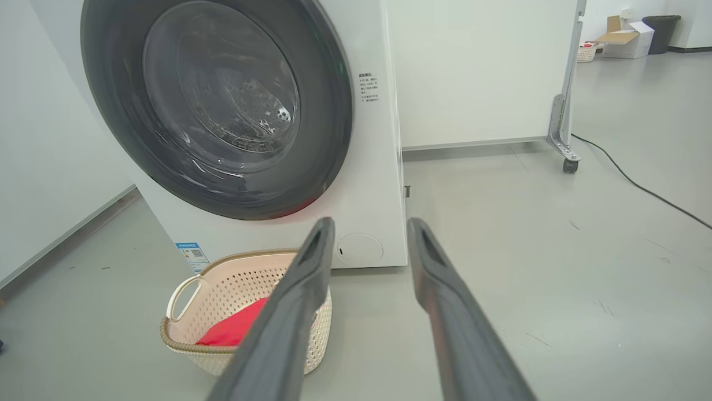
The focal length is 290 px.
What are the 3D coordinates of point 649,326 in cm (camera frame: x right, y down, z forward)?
(52.3, 22.5, 47.3)

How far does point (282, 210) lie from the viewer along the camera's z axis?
0.538m

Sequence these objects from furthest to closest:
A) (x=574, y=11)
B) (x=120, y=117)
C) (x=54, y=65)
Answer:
(x=54, y=65), (x=574, y=11), (x=120, y=117)

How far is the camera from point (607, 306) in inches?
20.47

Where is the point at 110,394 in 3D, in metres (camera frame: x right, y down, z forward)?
(-0.470, 0.372, 0.521)

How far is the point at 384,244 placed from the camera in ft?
2.028

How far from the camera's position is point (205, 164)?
21.75 inches

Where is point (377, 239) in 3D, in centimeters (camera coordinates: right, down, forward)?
(4.8, 8.4, 61.2)

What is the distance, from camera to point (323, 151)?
467 millimetres

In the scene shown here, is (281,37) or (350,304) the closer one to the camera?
(281,37)

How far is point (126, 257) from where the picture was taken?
35.43 inches

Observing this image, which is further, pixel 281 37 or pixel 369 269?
pixel 369 269

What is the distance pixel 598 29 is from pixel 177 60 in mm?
3094

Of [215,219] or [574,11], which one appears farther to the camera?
[574,11]

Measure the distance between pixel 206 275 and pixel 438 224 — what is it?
59.0cm

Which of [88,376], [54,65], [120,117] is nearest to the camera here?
[120,117]

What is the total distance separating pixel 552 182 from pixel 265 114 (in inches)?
34.62

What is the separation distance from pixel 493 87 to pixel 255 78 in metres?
0.801

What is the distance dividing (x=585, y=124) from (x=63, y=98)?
2.043 m

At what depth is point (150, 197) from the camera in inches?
24.00

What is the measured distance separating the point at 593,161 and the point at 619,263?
510 mm

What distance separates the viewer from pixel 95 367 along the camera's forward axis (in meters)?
0.577

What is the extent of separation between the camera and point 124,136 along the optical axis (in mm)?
496
